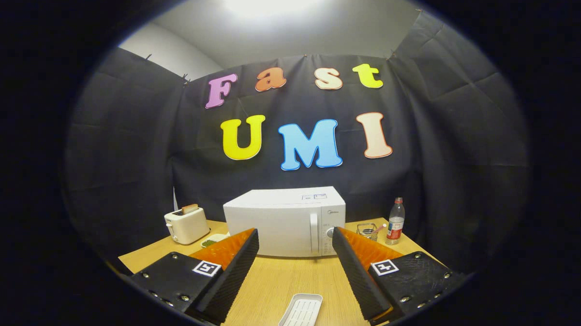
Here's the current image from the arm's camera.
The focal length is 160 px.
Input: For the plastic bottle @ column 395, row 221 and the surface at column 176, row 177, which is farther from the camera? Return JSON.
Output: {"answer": "surface at column 176, row 177"}
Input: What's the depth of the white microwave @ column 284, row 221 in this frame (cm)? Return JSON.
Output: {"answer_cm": 44.3}
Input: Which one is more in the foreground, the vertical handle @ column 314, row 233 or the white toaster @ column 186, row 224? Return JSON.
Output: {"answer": "vertical handle"}
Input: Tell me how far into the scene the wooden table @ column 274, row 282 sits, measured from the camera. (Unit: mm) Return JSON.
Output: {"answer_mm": 324}
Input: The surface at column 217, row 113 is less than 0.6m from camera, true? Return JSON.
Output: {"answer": false}
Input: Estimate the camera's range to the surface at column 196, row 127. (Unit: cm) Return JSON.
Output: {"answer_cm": 99.7}
